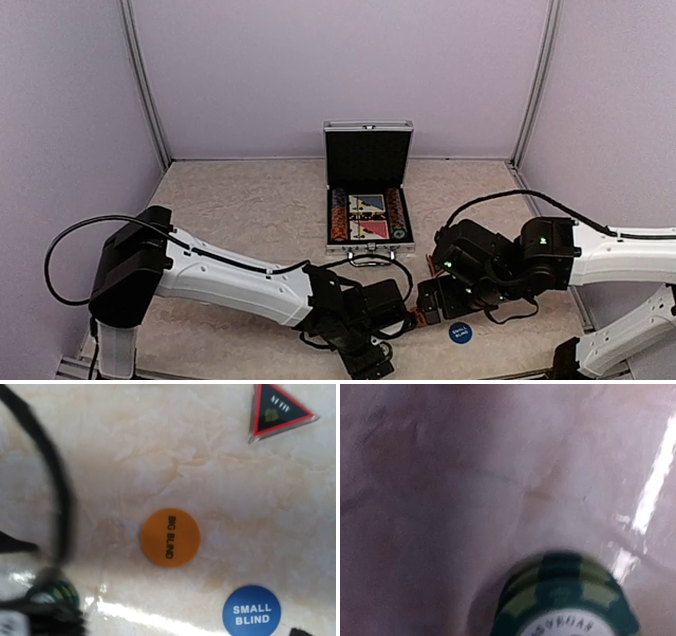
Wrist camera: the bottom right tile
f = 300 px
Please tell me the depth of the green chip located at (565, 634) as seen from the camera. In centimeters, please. About 6.6 centimeters.
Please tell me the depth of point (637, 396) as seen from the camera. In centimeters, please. About 8.3 centimeters.
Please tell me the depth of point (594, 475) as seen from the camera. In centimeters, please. About 8.6 centimeters.
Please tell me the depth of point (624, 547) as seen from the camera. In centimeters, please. About 8.6 centimeters.
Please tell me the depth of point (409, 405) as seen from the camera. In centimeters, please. About 9.2 centimeters.
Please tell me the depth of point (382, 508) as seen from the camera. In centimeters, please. About 9.5 centimeters.
